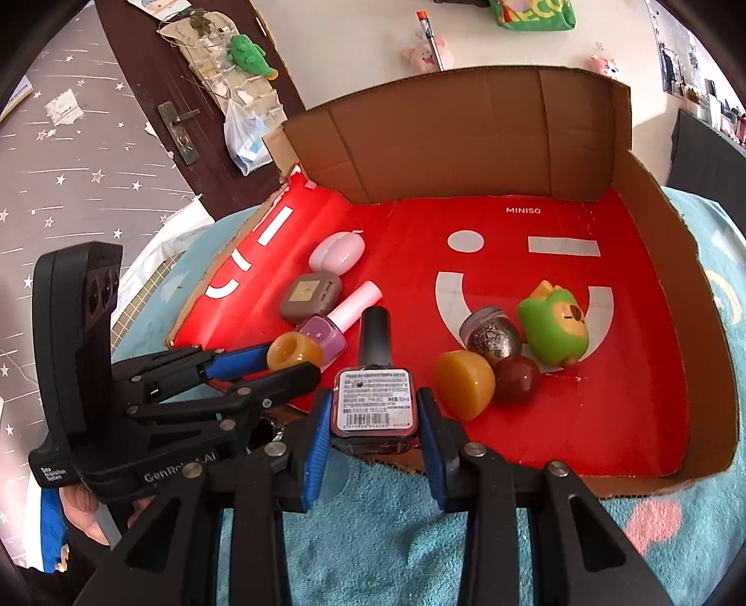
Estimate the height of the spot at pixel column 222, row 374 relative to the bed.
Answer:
It's 4.8cm up.
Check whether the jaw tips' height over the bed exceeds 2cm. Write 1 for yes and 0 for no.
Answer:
1
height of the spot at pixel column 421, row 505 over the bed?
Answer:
It's 0.0cm up.
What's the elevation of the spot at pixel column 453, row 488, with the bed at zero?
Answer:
Its height is 7.5cm.
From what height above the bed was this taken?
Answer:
It's 15.8cm up.
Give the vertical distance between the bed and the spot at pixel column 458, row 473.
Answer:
Its height is 7.3cm.
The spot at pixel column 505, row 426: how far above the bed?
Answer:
It's 0.0cm up.
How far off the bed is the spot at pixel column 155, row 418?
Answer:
Its height is 9.3cm.
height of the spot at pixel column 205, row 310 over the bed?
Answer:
Its height is 4.7cm.
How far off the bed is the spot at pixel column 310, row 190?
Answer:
Its height is 4.0cm.
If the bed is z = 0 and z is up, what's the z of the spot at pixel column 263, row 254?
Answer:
Its height is 3.1cm.
